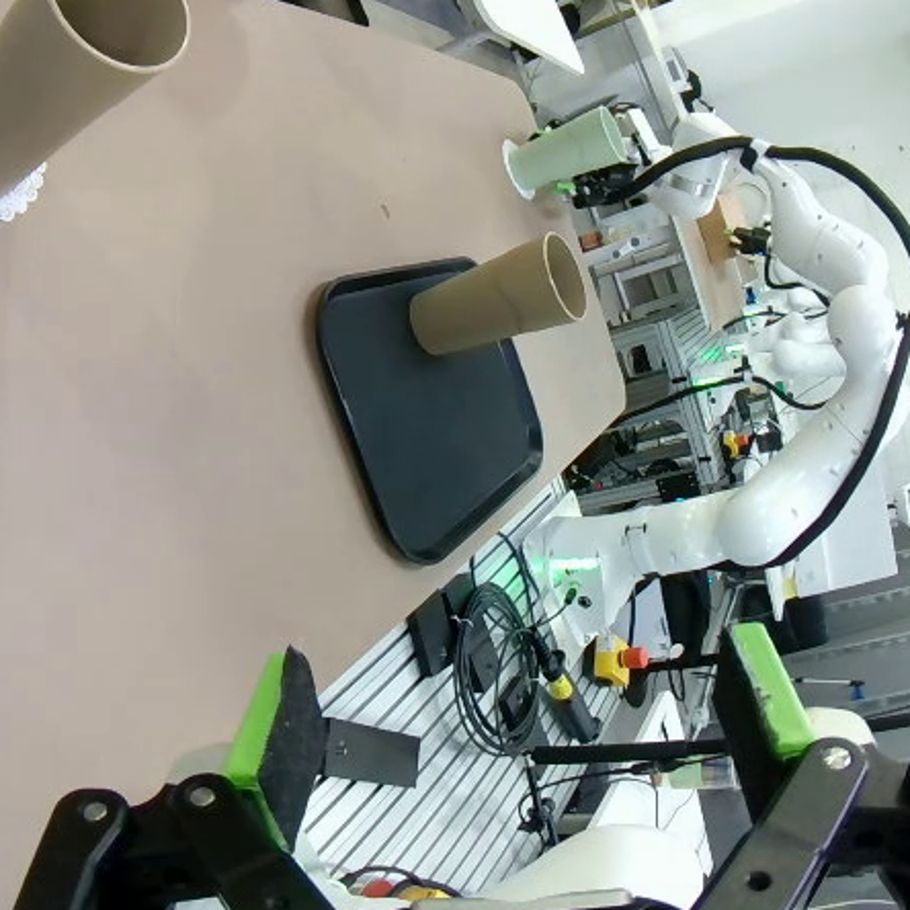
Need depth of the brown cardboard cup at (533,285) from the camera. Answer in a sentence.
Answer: Seen from the camera, the brown cardboard cup at (533,285) lies at a depth of 640 millimeters.
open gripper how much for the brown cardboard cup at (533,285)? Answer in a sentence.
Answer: The brown cardboard cup at (533,285) is approximately 72 millimeters in width.
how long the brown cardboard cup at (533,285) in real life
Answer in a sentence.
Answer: The real-world length of the brown cardboard cup at (533,285) comes to approximately 174 millimeters.
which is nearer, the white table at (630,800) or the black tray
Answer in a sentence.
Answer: Between the white table at (630,800) and the black tray, the lens is nearest to the black tray.
